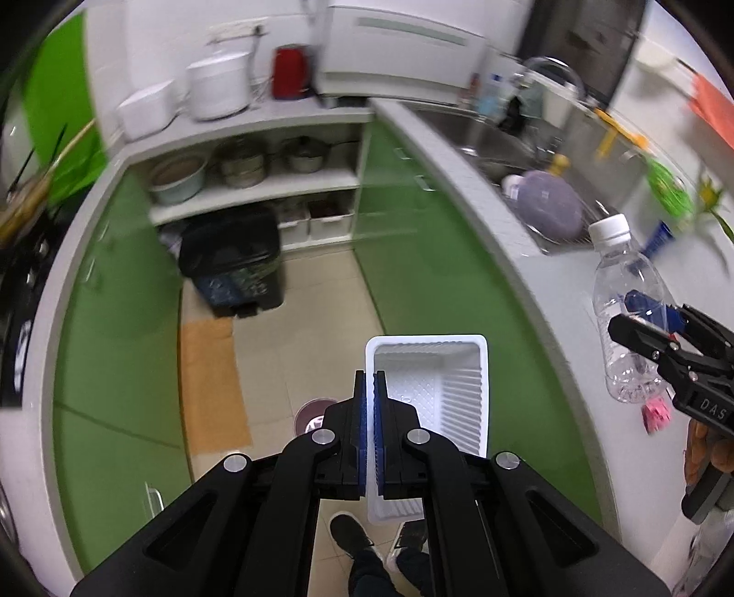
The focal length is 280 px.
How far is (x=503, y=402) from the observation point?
0.512 metres

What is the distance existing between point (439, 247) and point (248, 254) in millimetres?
663

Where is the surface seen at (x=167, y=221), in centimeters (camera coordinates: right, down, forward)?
(-85.3, -38.0, 91.9)

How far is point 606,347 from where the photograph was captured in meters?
0.156

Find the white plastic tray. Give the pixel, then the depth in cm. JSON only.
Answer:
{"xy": [452, 391], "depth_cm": 13.0}

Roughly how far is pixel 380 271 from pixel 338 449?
1074mm

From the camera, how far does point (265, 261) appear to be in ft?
3.119

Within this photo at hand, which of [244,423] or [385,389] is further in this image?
[244,423]

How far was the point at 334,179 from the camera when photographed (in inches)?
44.93

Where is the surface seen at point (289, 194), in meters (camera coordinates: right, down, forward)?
(-0.336, -0.486, 1.076)

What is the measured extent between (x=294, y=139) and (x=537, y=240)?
111.6 centimetres

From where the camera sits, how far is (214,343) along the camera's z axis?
43.68 inches

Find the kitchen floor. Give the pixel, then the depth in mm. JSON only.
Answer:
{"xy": [312, 294], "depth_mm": 1318}

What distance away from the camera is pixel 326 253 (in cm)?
145.5

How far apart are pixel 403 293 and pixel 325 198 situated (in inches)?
32.58

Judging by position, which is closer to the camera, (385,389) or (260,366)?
(385,389)

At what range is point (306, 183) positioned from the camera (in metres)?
1.106

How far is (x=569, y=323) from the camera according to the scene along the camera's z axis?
0.373m
